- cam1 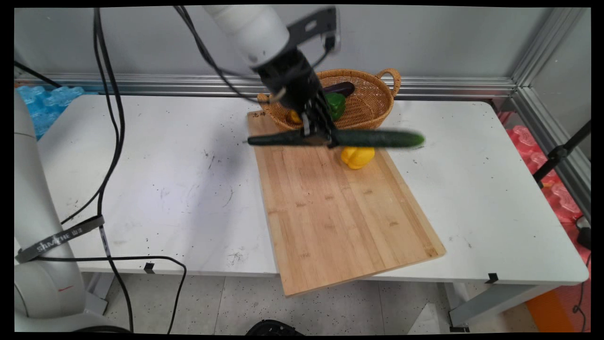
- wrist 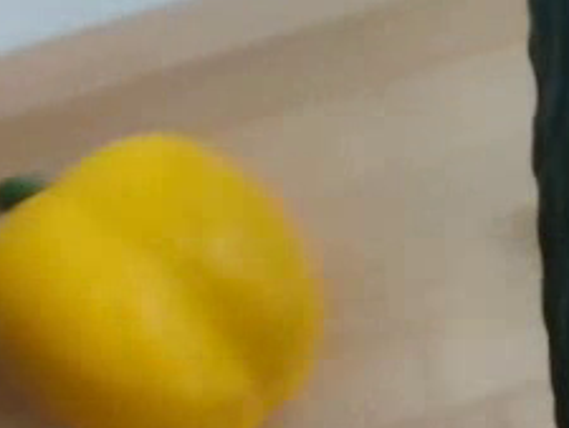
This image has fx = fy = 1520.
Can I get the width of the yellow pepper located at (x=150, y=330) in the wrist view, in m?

Around 0.077 m, I'd say.

